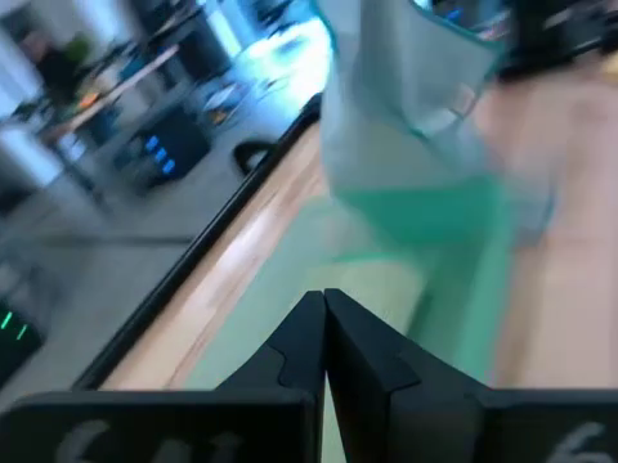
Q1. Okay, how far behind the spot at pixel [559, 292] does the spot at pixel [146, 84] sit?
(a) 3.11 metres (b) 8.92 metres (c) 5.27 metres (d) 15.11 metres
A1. (a)

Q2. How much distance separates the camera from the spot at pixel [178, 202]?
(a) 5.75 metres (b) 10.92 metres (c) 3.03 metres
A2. (c)

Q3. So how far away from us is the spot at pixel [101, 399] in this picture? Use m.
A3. 0.03 metres

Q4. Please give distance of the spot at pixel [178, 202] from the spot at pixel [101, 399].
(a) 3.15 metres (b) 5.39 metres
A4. (a)

